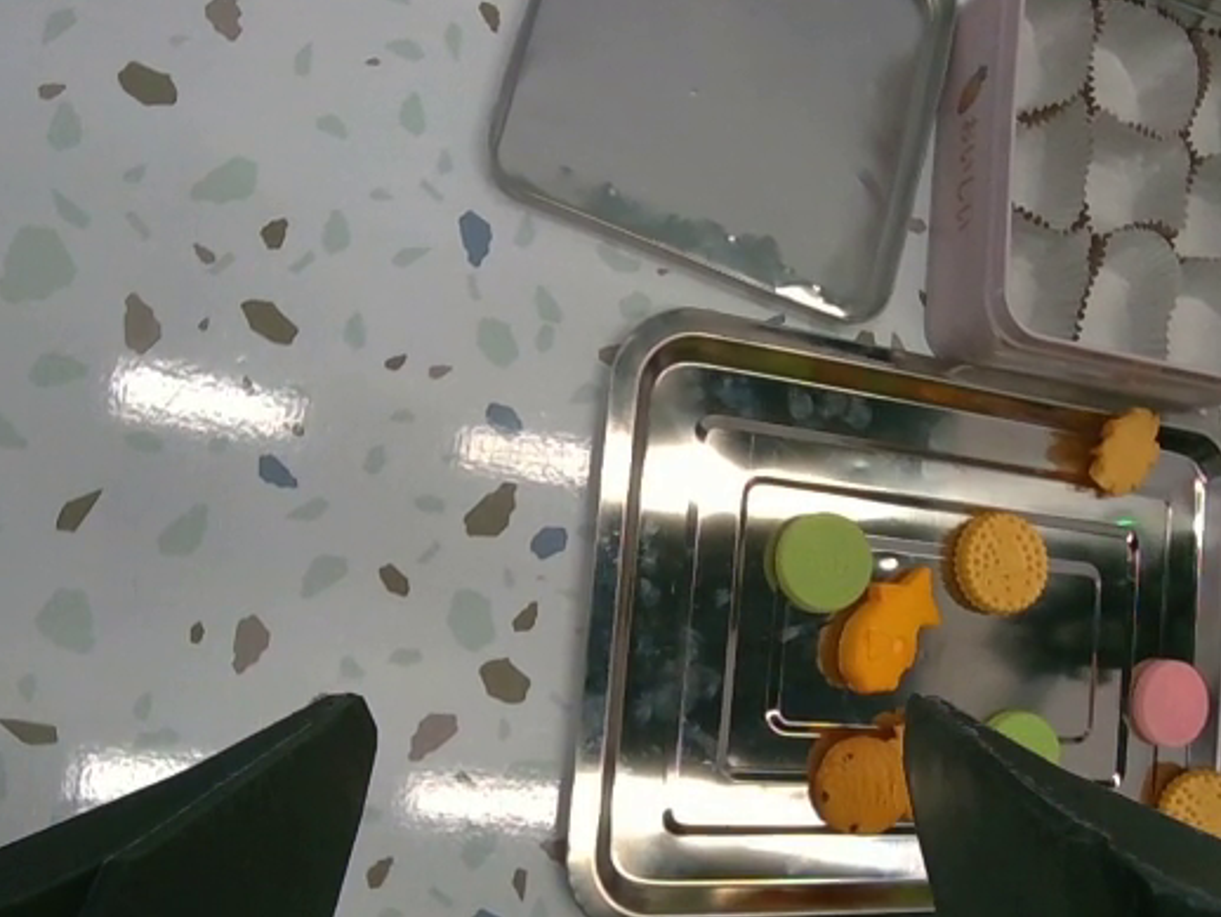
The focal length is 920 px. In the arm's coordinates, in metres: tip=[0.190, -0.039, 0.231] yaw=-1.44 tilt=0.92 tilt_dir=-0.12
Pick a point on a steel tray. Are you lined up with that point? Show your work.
Steel tray: at (746, 425)
Where the gripper would land if lowered vertically: (478, 640)
Error right in the picture ≈ 0.112 m
Error up in the picture ≈ 0.091 m
Picture right, in the arm's axes = (cos(yaw), sin(yaw)) = (cos(-1.44), sin(-1.44)) = (0.130, -0.991)
Picture up, in the arm's axes = (-sin(yaw), cos(yaw)) = (0.991, 0.130)
Move = error right * picture right + error up * picture up = 0.112 * (0.130, -0.991) + 0.091 * (0.991, 0.130) = (0.105, -0.099) m
Target = tip + move = (0.190, -0.039) + (0.105, -0.099) = (0.295, -0.138) m
Distance to move = sqrt(0.105^2 + (-0.099)^2) = 0.144 m
Lined up (within 0.02 m)? 0.144 >= 0.02, so no
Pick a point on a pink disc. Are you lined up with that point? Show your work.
Pink disc: at (1170, 696)
Where the gripper would land if lowered vertically: (478, 640)
Error right in the picture ≈ 0.344 m
Error up in the picture ≈ -0.032 m
Picture right, in the arm's axes = (cos(yaw), sin(yaw)) = (cos(-1.44), sin(-1.44)) = (0.130, -0.991)
Picture up, in the arm's axes = (-sin(yaw), cos(yaw)) = (0.991, 0.130)
Move = error right * picture right + error up * picture up = 0.344 * (0.130, -0.991) + (-0.032) * (0.991, 0.130) = (0.013, -0.345) m
Target = tip + move = (0.190, -0.039) + (0.013, -0.345) = (0.203, -0.384) m
Distance to move = sqrt(0.013^2 + (-0.345)^2) = 0.345 m
Lined up (within 0.02 m)? 0.345 >= 0.02, so no
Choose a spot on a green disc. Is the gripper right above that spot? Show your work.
Green disc: at (823, 562)
Where the gripper would land if lowered vertically: (478, 640)
Error right in the picture ≈ 0.145 m
Error up in the picture ≈ 0.032 m
Picture right, in the arm's axes = (cos(yaw), sin(yaw)) = (cos(-1.44), sin(-1.44)) = (0.130, -0.991)
Picture up, in the arm's axes = (-sin(yaw), cos(yaw)) = (0.991, 0.130)
Move = error right * picture right + error up * picture up = 0.145 * (0.130, -0.991) + 0.032 * (0.991, 0.130) = (0.051, -0.140) m
Target = tip + move = (0.190, -0.039) + (0.051, -0.140) = (0.241, -0.179) m
Distance to move = sqrt(0.051^2 + (-0.140)^2) = 0.149 m
Lined up (within 0.02 m)? 0.149 >= 0.02, so no
